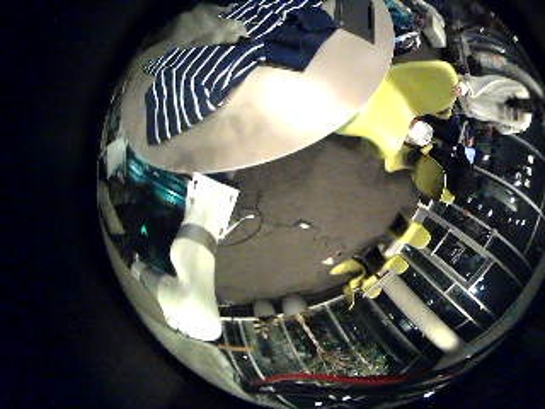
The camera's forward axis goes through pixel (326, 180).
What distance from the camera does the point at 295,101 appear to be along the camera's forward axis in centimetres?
23.2

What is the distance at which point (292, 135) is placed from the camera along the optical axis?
0.258 metres

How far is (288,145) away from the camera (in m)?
0.264

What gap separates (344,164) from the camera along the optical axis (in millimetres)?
1307

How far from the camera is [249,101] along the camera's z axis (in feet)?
0.632

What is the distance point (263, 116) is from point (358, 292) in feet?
12.153

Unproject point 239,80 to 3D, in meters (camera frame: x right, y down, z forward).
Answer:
(-0.159, -0.180, 0.163)

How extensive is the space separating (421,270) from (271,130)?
4058 mm

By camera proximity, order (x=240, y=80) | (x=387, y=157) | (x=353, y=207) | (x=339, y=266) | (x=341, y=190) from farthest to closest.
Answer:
(x=339, y=266)
(x=353, y=207)
(x=341, y=190)
(x=387, y=157)
(x=240, y=80)

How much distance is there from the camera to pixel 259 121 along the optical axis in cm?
21.7

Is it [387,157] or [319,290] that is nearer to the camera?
[387,157]

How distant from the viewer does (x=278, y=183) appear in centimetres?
107.8

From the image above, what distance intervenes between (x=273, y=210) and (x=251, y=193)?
27.2 centimetres

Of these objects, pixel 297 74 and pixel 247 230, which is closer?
pixel 297 74

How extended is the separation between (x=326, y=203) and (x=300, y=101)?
1.242 metres

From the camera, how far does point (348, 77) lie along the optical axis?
0.255 m

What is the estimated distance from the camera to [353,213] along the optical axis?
5.528 feet

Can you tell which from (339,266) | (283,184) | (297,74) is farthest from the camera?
(339,266)

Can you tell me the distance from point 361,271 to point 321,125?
258.4cm

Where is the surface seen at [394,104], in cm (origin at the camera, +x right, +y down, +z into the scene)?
(44.6, -50.0, 71.2)

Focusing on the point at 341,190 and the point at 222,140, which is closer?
the point at 222,140

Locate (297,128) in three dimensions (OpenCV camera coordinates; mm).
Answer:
(-64, -109, 256)

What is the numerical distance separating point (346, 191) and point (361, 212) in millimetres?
512
